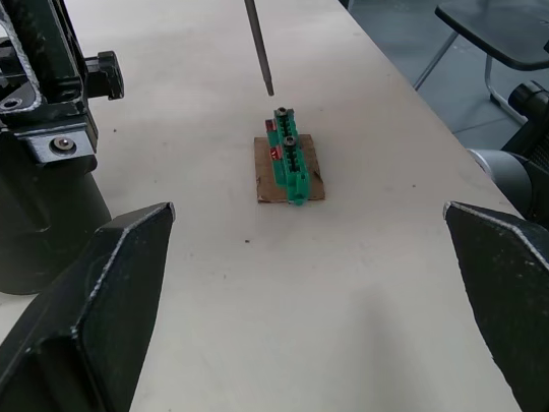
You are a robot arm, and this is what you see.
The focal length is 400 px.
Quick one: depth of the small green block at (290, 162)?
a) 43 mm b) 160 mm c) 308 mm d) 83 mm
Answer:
b) 160 mm
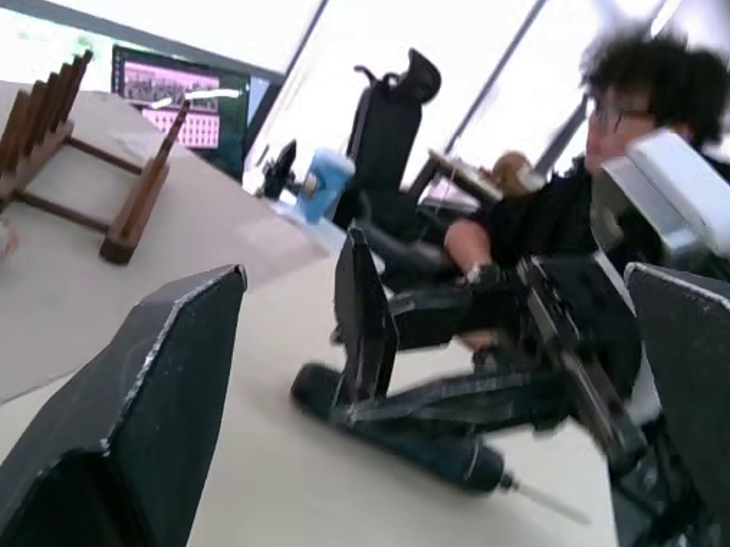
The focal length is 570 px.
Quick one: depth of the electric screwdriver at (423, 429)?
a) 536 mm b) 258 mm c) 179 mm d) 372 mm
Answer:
c) 179 mm
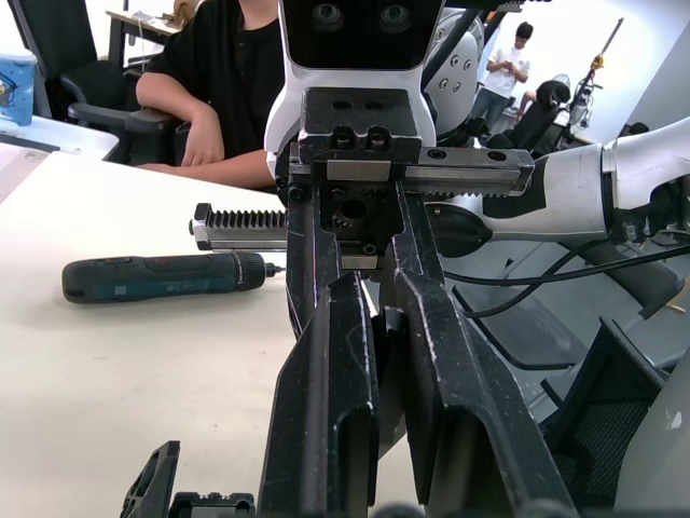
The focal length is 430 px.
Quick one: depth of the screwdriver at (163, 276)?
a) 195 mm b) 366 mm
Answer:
b) 366 mm
